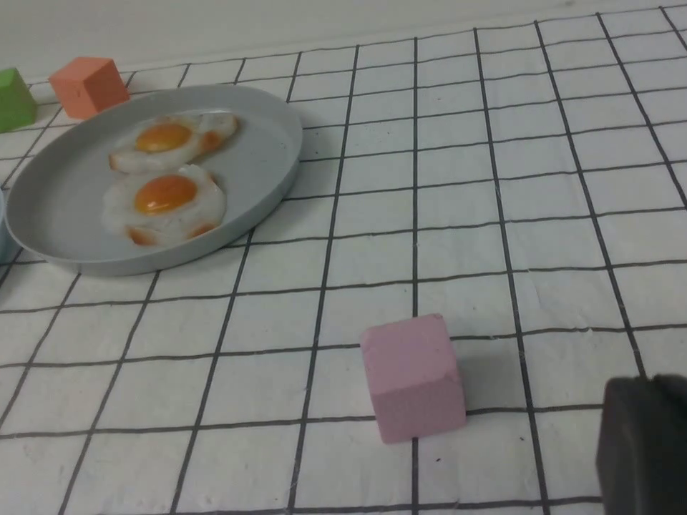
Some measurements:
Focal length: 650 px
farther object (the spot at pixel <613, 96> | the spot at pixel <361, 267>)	spot at pixel <613, 96>
